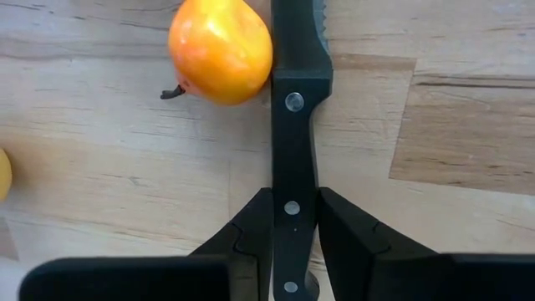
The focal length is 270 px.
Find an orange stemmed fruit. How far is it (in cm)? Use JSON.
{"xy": [221, 50], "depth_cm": 6.9}
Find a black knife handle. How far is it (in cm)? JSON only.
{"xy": [298, 125], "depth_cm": 8.9}
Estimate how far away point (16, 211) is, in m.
0.143
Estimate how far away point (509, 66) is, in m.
0.082
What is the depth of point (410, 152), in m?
0.097
